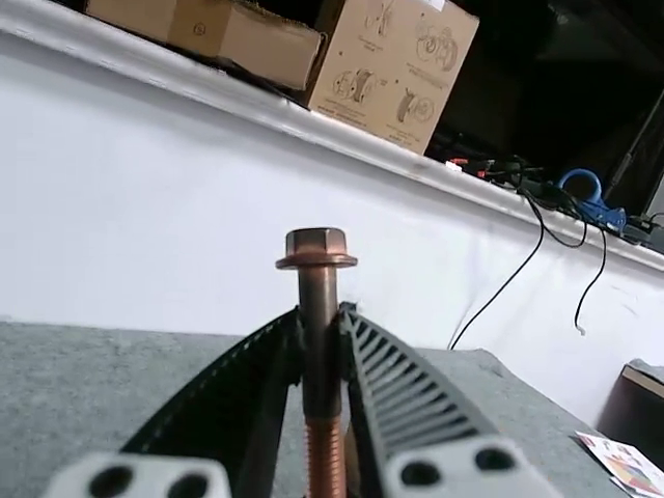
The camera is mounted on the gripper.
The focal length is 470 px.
Input: What is the distance between the camera and the surface at (199, 149)?
Output: About 440mm.
Input: From where this photo was taken, how far away is the surface at (265, 237)?
Output: It's 509mm away.
Input: Measure how far the surface at (374, 299) and the surface at (356, 126) are from each other.
Output: Straight line: 227mm.
Input: the surface at (356, 126) further from lens than the surface at (543, 391)
Write 1 for yes and 0 for no.
Output: 0
